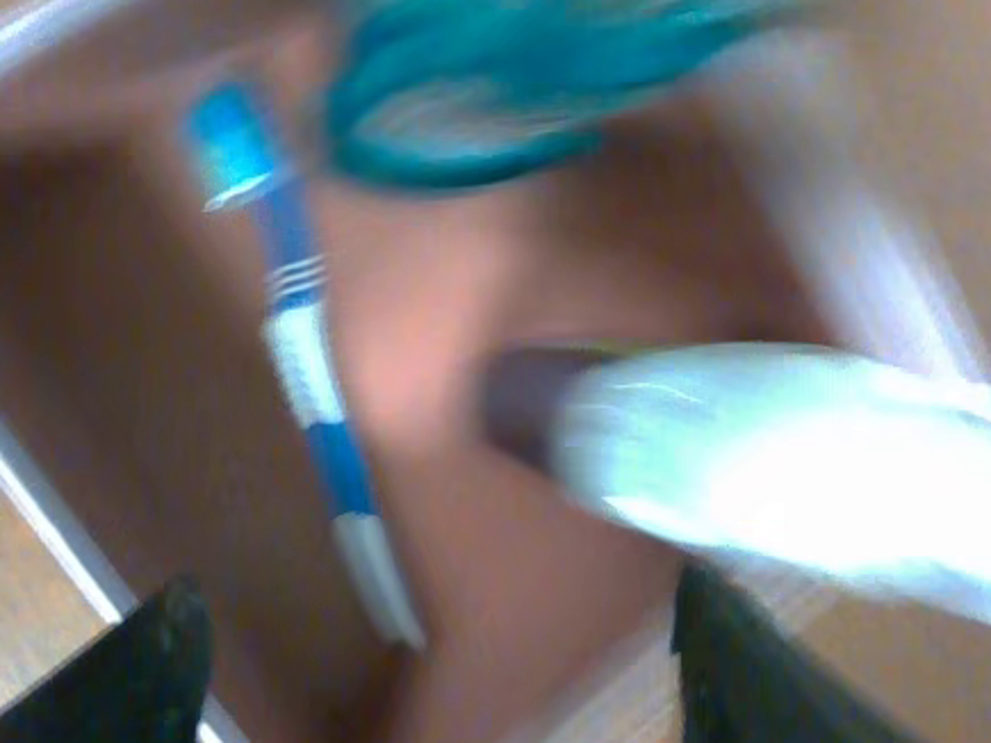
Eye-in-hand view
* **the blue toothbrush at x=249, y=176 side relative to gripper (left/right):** Left
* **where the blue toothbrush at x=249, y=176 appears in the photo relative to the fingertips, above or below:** Above
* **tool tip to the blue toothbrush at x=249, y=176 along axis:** 17 cm
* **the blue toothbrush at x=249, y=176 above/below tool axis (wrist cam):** 2 cm up
